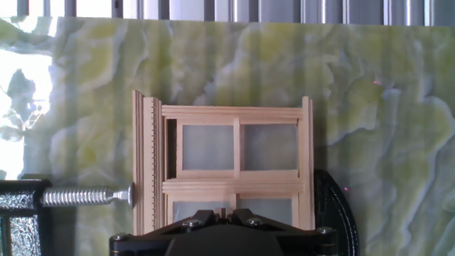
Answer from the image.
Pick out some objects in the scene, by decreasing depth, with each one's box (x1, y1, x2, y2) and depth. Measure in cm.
wooden miniature window: [133, 92, 314, 234]; 26.8 cm
black metal clamp: [0, 180, 54, 256]; 24.3 cm

